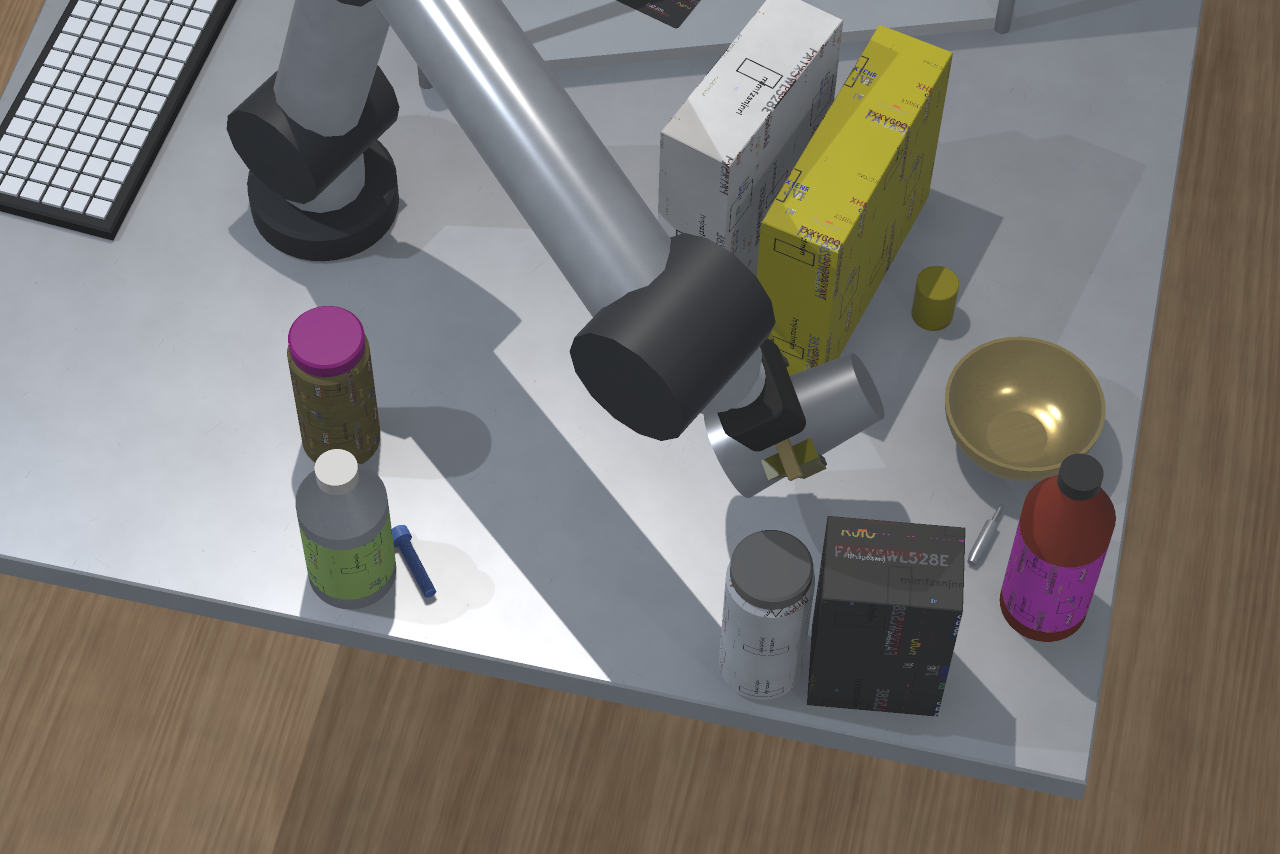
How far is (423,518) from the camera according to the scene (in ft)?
6.583

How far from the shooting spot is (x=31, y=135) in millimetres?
2177

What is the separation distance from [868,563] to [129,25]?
845 mm

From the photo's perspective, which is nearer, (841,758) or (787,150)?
(787,150)

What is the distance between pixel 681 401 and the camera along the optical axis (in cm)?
166.4

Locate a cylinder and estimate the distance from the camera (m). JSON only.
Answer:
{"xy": [935, 298], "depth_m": 2.069}

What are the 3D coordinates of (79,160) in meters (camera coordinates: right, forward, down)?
(-0.455, 2.164, -0.216)

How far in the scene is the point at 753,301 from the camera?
1696 millimetres

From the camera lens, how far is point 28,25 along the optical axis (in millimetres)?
3453

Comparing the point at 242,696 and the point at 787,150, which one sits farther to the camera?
the point at 242,696

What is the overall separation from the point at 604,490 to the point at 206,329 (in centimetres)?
34.6

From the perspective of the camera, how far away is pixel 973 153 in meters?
2.202

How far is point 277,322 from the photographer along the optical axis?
82.72 inches

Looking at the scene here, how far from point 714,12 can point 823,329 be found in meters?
0.386

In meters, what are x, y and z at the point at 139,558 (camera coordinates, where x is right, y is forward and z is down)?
(-0.372, 1.985, 0.098)

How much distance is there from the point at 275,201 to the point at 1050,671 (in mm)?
712

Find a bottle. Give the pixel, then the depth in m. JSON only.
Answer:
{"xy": [1058, 551], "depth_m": 1.849}

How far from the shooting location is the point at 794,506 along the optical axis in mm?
2016

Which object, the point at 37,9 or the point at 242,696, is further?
the point at 37,9
